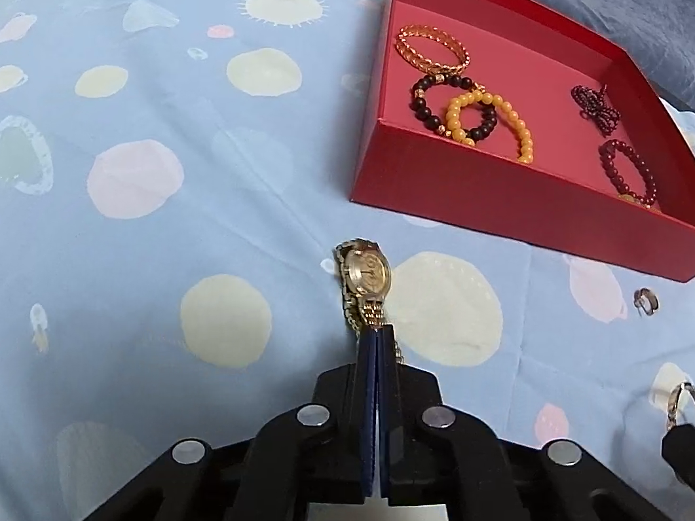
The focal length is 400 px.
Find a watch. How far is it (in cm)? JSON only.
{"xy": [363, 265], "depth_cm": 15.8}
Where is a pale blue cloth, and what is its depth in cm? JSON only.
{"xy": [105, 330], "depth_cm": 11.8}
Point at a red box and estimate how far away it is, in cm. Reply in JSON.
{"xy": [530, 52], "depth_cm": 33.4}
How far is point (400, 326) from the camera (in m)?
0.15
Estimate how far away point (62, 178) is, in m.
0.14
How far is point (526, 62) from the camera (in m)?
0.32
